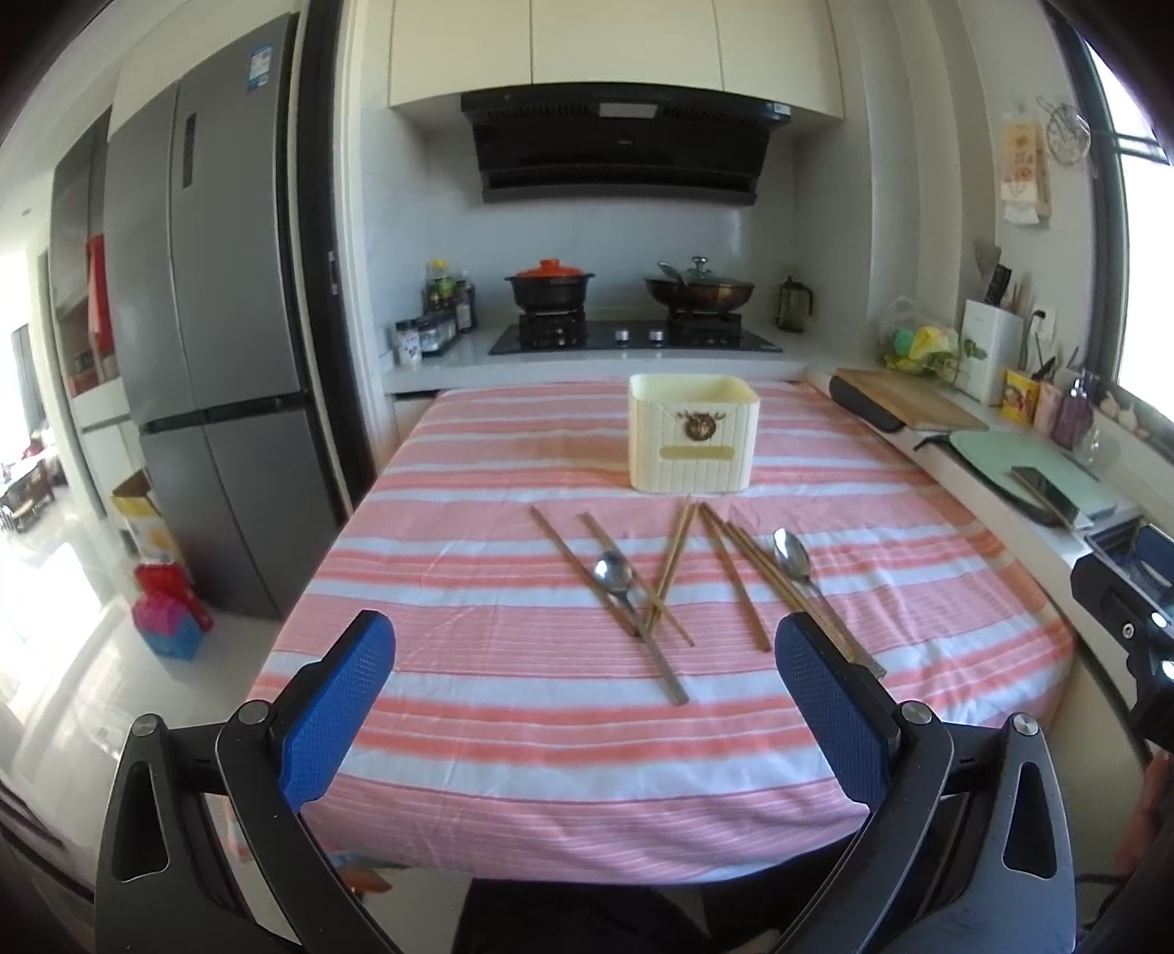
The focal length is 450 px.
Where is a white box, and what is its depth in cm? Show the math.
Position in the image: (690, 425)
Opposite edges: (629, 434), (756, 434)
Span in pixels = 756 − 629 = 127 px
Actual span ≈ 16.0 cm
Distance = focal length × actual span ÷ span in pixels = 450 × 16.0 ÷ 127 = 56.7 cm
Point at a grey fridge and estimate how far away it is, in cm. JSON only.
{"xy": [238, 439], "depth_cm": 97.6}
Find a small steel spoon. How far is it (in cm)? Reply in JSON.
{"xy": [613, 571], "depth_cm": 42.9}
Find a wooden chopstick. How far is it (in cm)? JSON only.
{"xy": [711, 518], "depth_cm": 52.6}
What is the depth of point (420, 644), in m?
0.366
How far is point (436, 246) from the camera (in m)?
1.328
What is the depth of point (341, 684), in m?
0.081
